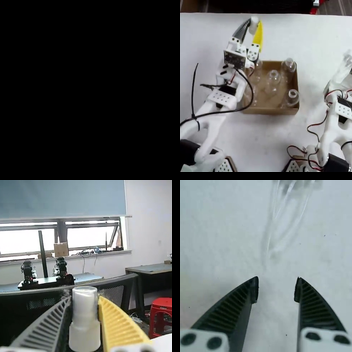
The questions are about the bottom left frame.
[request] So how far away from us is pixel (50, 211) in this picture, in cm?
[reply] 182.8 cm
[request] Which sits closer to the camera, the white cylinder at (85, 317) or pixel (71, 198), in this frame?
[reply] The white cylinder at (85, 317)
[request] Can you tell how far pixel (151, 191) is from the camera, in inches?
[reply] 86.9 in
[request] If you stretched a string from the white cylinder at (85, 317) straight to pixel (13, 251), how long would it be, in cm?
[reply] 189.5 cm
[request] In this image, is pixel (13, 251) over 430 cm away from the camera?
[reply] No
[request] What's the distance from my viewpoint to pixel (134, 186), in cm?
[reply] 213.2 cm
